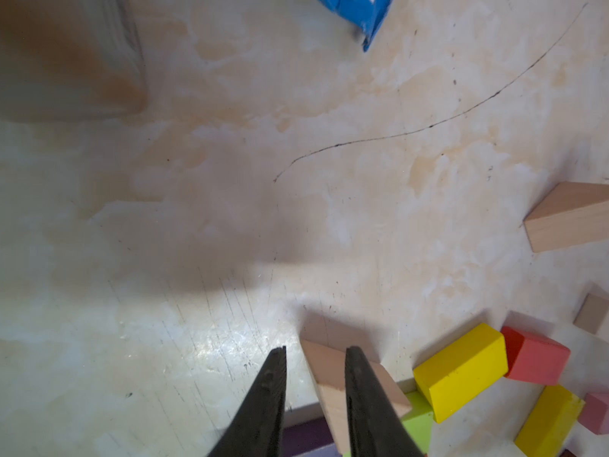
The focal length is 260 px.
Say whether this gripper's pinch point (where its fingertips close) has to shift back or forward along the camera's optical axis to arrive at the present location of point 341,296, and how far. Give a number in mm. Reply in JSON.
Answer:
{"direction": "forward", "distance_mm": 39}

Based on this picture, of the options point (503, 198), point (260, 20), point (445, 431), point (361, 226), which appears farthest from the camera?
point (445, 431)

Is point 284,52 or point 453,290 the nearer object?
point 284,52

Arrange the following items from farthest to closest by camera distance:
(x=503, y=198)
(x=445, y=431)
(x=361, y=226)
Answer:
(x=445, y=431)
(x=503, y=198)
(x=361, y=226)

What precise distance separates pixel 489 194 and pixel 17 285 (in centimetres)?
22.7

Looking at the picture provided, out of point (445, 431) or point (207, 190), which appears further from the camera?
point (445, 431)

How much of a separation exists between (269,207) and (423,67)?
0.10m

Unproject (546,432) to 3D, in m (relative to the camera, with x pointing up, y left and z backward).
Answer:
(-0.154, -0.195, -0.205)

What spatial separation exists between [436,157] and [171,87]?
129mm

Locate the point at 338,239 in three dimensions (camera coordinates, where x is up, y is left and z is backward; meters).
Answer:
(-0.005, -0.017, -0.129)

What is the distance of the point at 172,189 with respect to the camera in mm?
102

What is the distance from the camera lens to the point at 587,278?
0.20 m

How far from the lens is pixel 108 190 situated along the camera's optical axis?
0.10 metres

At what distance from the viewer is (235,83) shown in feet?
0.33

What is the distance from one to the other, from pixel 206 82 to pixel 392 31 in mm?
87

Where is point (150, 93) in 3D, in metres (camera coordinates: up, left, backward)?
(0.047, 0.057, -0.094)

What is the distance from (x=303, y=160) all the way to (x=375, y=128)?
39mm

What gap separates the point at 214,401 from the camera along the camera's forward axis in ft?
0.42

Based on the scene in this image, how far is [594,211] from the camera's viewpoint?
0.15 m

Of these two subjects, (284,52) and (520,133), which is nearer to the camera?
(284,52)

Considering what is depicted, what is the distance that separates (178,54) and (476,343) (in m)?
0.21

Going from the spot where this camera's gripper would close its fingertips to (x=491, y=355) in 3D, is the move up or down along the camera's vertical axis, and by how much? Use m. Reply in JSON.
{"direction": "down", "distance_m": 0.028}

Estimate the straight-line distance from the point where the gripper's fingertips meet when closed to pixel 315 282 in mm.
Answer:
40

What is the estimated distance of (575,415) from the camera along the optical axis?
21.1 centimetres

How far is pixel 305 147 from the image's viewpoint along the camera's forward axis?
114mm

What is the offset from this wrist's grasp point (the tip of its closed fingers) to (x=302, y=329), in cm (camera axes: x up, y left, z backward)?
(-0.2, 0.4, -3.7)

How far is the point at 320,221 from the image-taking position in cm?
12.4
